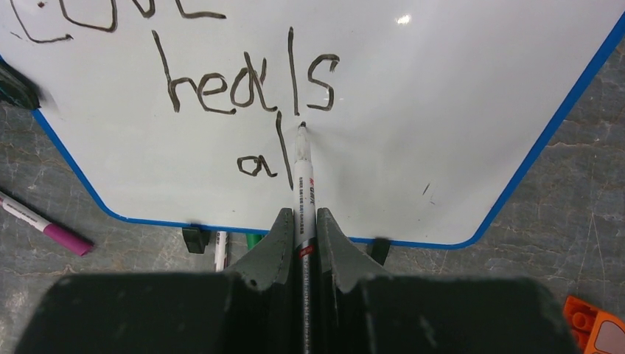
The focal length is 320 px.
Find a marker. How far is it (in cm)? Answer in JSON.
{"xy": [70, 241], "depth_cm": 27.8}
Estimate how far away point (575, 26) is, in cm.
12.8
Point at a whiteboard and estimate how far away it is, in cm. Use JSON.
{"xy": [433, 86], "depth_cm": 15.4}
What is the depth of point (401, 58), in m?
0.14
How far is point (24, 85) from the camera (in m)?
0.17
